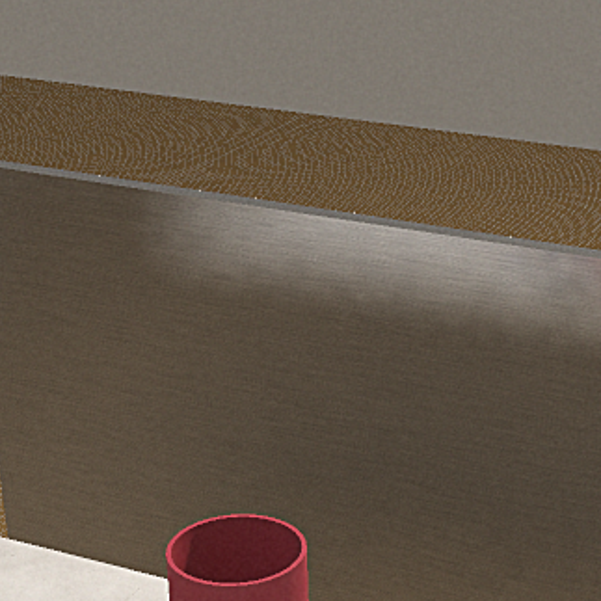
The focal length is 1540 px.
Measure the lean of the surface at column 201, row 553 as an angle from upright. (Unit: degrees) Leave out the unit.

0

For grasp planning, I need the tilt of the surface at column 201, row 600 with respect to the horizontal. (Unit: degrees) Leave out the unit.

90

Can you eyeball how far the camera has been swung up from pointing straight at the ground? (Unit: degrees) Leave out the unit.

69

